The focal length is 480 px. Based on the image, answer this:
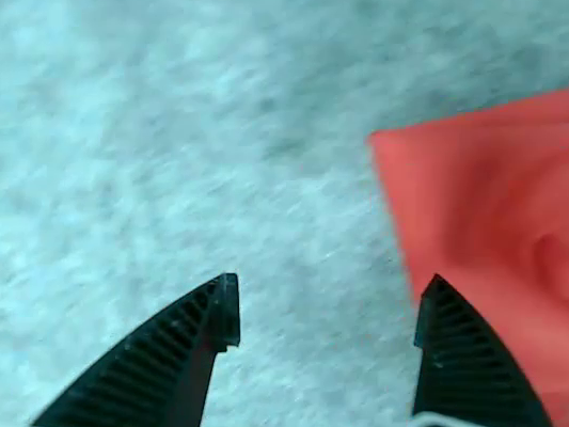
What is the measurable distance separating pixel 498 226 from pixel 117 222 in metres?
0.120

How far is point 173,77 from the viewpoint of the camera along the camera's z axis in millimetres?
138

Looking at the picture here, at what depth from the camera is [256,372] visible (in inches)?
7.70

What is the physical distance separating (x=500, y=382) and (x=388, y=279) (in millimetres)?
87

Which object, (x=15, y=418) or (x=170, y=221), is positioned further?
(x=15, y=418)

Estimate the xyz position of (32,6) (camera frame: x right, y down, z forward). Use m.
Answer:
(-0.067, -0.055, 0.126)

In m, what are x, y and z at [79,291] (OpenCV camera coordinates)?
(-0.074, 0.028, 0.172)

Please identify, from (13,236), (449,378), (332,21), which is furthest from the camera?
(13,236)

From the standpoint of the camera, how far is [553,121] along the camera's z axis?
5.66 inches

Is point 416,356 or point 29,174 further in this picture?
point 416,356

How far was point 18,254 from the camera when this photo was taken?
16.3 cm

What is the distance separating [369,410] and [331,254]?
81 millimetres

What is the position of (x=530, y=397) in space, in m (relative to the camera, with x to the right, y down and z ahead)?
(0.042, 0.032, 0.087)

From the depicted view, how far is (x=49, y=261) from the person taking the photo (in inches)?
6.50

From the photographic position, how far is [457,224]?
0.494ft

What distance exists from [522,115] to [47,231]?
0.152 metres

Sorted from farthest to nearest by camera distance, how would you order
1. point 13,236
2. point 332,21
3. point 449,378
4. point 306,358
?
point 306,358 → point 13,236 → point 332,21 → point 449,378

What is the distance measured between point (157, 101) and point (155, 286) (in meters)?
0.068

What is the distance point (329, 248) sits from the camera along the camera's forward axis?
0.556ft

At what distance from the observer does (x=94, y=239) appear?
0.162 meters

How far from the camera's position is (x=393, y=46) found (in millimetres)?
139

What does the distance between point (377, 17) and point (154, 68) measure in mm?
64
